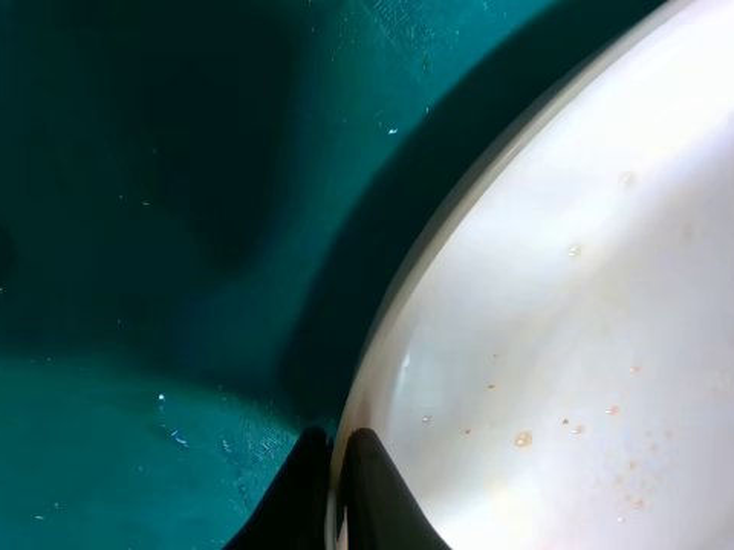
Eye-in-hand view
Tell me which of the surface at <276, 492> and the surface at <643, 184> sits nearer to the lens. Answer in a sentence.
Answer: The surface at <276, 492> and the surface at <643, 184> differ in depth, and the closer of them is the surface at <276, 492>.
depth of the surface at <286, 336>
Roughly is fine. Answer in a sentence.
Answer: Judging by eye, the surface at <286, 336> is 91 mm from the camera.
What's the distance from my viewpoint to the surface at <519, 335>? Roughly is fine. Answer in a sentence.
Answer: The range from the camera to the surface at <519, 335> is 96 mm.
What is the true 3D distance from the surface at <329, 388> to the surface at <286, 336>? Roughly is fine. Answer in a sentence.
Answer: The direct distance between the surface at <329, 388> and the surface at <286, 336> works out to 15 mm.
So how far away from us is the surface at <329, 388> in this picture? Roughly is fine. Answer in a sentence.
Answer: From where the picture was taken, the surface at <329, 388> is about 97 mm away.
distance from camera to the surface at <650, 225>? Roughly is fine. Answer in a sentence.
Answer: The image puts the surface at <650, 225> at a depth of 94 mm.
Distance of the surface at <274, 103> from the lens? Roughly is fine. Answer in a sentence.
Answer: The surface at <274, 103> appears at a camera distance of 74 mm.
